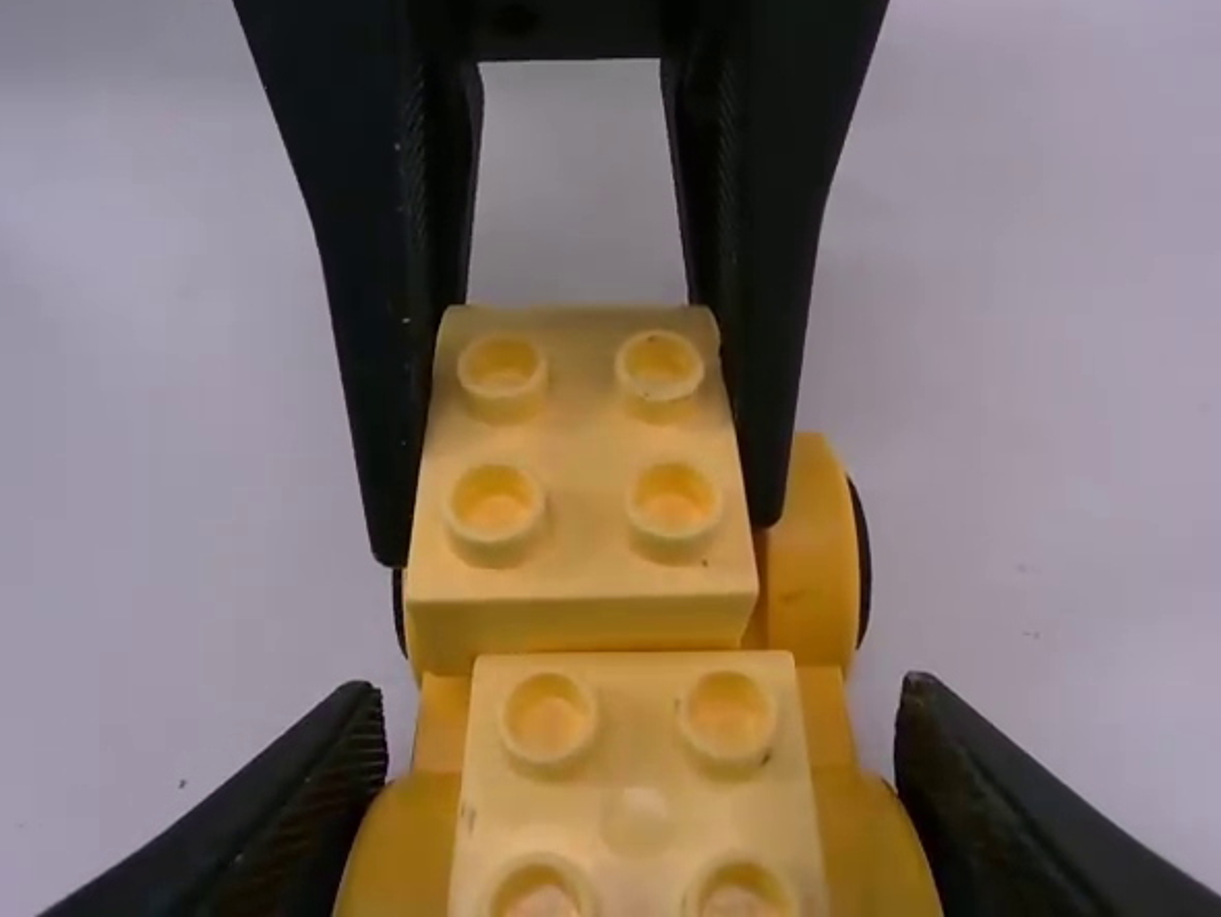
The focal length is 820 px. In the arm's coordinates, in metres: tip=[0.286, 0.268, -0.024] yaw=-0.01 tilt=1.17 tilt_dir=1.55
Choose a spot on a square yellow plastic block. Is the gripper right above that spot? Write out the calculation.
Square yellow plastic block: pixel (640, 783)
Going straight down, the gripper lands at: (637, 727)
Error right in the picture ≈ 0.000 m
Error up in the picture ≈ -0.013 m
Picture right, in the arm's axes = (cos(yaw), sin(yaw)) = (cos(-0.01), sin(-0.01)) = (1.000, -0.010)
Picture up, in the arm's axes = (-sin(yaw), cos(yaw)) = (0.010, 1.000)
Move = error right * picture right + error up * picture up = 0.000 * (1.000, -0.010) + (-0.013) * (0.010, 1.000) = (0.000, -0.013) m
Target = tip + move = (0.286, 0.268) + (0.000, -0.013) = (0.286, 0.255) m
Length of the move = sqrt(0.000^2 + (-0.013)^2) = 0.013 m
Lined up (within 0.02 m)? 0.013 < 0.02, so yes
